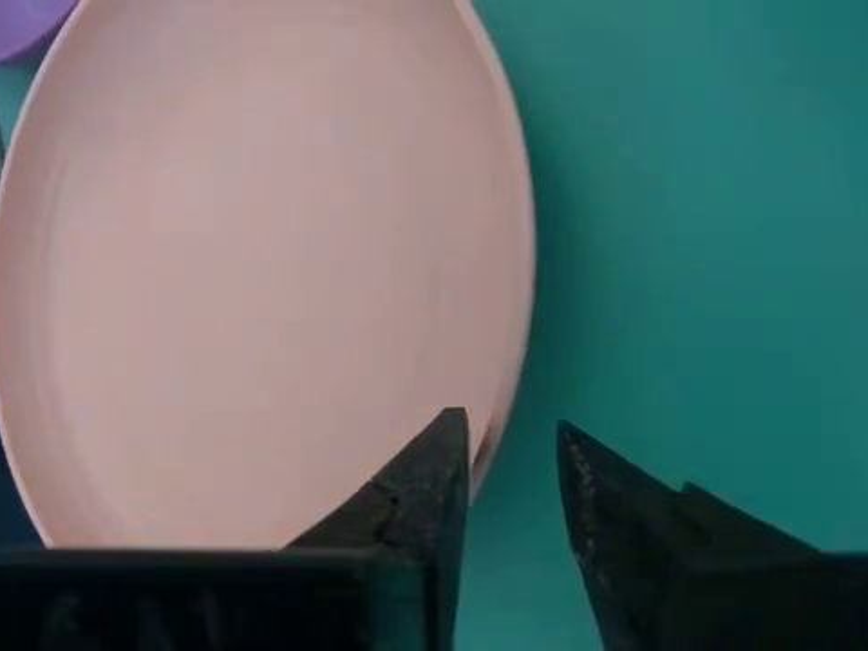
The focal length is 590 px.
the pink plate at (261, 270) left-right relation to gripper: left
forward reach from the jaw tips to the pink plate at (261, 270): 7.7 centimeters
